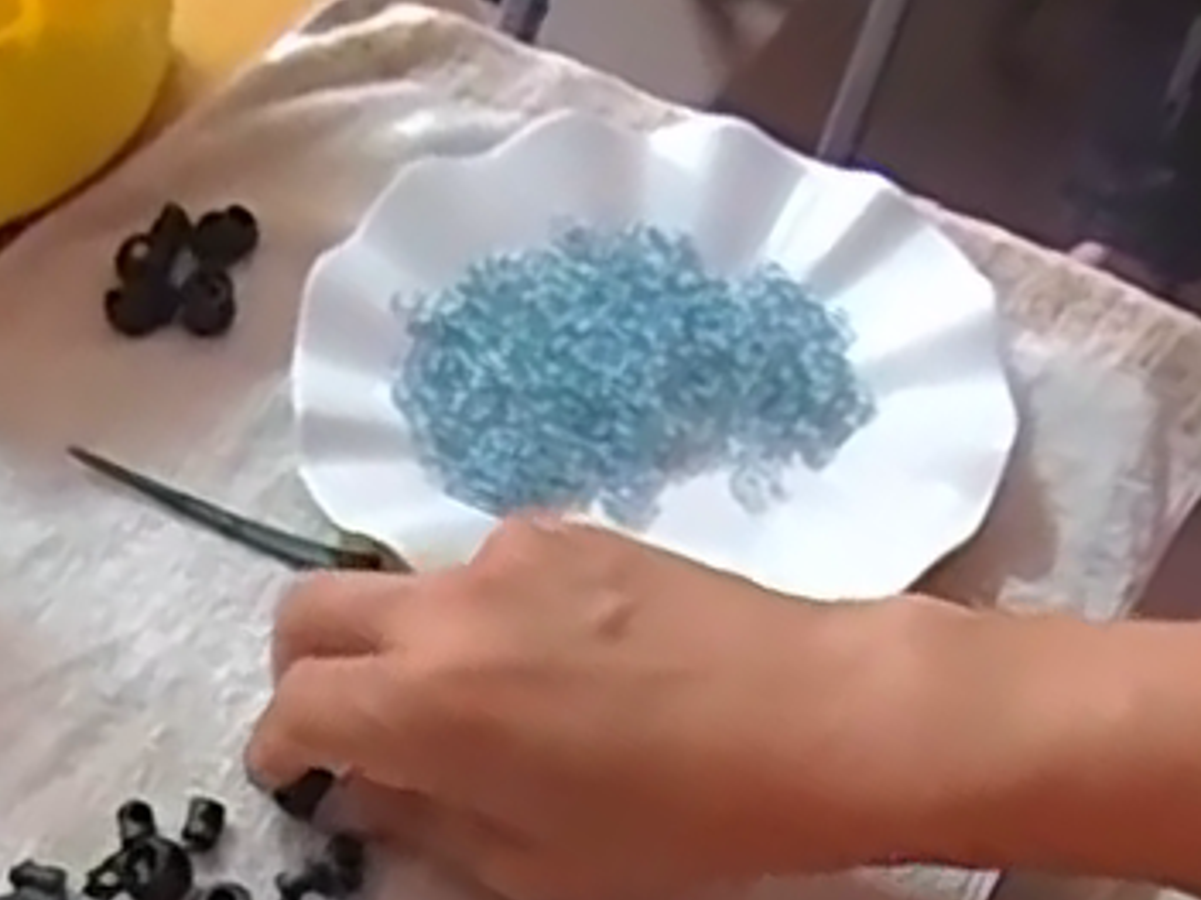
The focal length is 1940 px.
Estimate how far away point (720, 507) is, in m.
0.514
